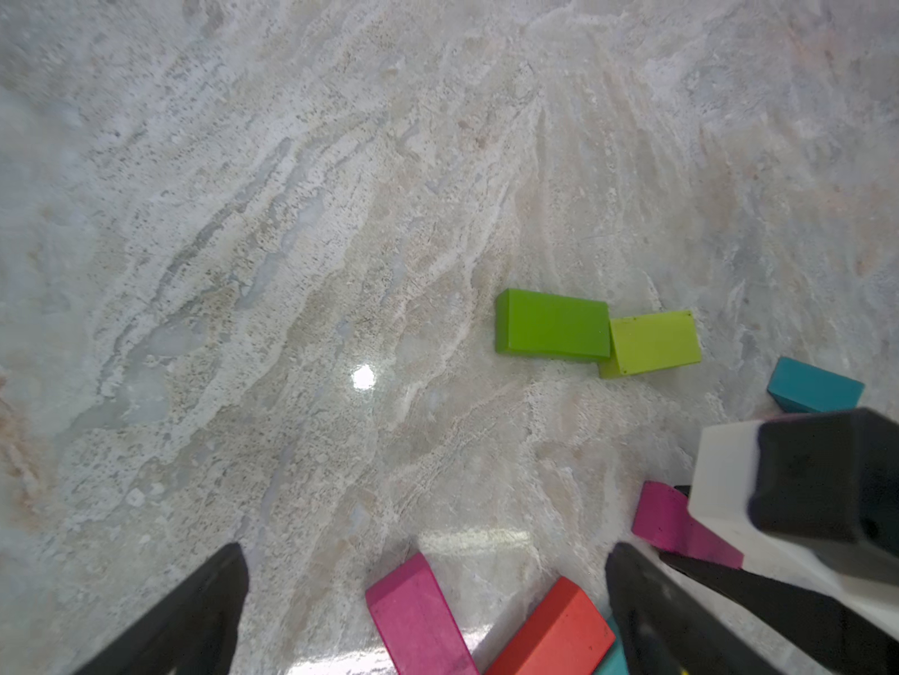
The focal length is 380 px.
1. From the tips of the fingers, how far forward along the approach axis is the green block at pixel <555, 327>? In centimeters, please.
11.3
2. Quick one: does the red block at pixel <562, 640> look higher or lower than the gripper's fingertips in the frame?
lower
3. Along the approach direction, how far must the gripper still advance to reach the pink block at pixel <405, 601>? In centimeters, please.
3.2
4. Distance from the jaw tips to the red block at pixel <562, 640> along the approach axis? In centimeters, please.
3.4
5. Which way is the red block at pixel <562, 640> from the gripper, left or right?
right
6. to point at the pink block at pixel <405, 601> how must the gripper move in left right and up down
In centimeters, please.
1.0 left and 7.1 down
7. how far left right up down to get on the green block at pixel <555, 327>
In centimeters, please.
6.4 right and 0.8 up
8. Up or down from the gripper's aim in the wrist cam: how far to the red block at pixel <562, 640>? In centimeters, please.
10.3 down
